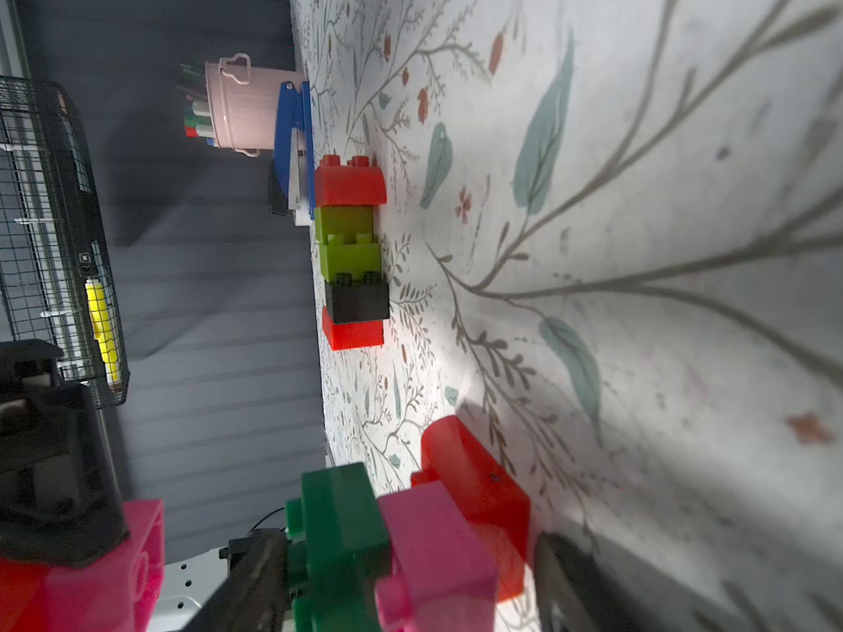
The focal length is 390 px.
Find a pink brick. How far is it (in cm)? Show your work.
Position in the image: (436, 597)
Opposite edges: (377, 582), (496, 586)
Apparent span = sqrt((496 - 377)^2 + (586 - 582)^2) = 119 px
True span ≈ 2.6 cm
Depth = focal length * true span / apparent span = 390 * 2.6 / 119 = 8.5 cm
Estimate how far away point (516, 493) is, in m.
0.104
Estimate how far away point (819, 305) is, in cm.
4.4
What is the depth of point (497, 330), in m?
0.110
